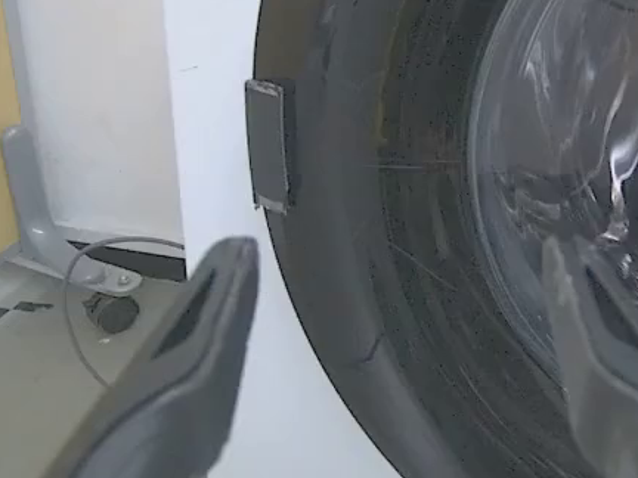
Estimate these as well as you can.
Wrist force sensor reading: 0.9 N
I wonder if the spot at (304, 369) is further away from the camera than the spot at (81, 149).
no
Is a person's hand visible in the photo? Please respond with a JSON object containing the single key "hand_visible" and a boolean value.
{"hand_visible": false}
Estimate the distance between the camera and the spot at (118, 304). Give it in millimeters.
The camera is 1021 millimetres from the spot at (118, 304).
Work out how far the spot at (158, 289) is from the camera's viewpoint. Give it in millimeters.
It's 1082 millimetres away.
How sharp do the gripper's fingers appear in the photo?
Blurred and out of focus
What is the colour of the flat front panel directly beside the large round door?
The flat front panel is white.
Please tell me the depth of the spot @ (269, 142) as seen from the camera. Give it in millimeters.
326 millimetres from the camera.
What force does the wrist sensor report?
The wrist sensor reports a force of 0.9 N.
